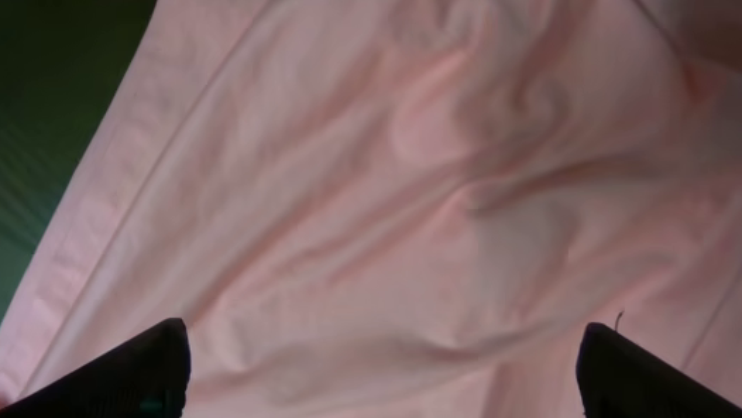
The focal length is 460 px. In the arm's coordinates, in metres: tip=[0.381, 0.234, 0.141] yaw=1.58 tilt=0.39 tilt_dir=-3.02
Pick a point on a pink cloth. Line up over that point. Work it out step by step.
Pink cloth: pixel (459, 144)
Spot straight below the gripper: (398, 243)
Offset right in the image: about 0.031 m
Offset up in the image: about 0.052 m
Image right, in the arm's axes = (cos(yaw), sin(yaw)) = (cos(1.58), sin(1.58)) = (-0.009, 1.000)
Image up, in the arm's axes = (-sin(yaw), cos(yaw)) = (-1.000, -0.009)
Move = offset right * image right + offset up * image up = 0.031 * (-0.009, 1.000) + 0.052 * (-1.000, -0.009) = (-0.052, 0.031) m
New position = tip + move = (0.381, 0.234) + (-0.052, 0.031) = (0.329, 0.265) m
Distance to move = sqrt((-0.052)^2 + 0.031^2) = 0.061 m
Lined up already (within 0.02 m)? 0.061 >= 0.02, so no
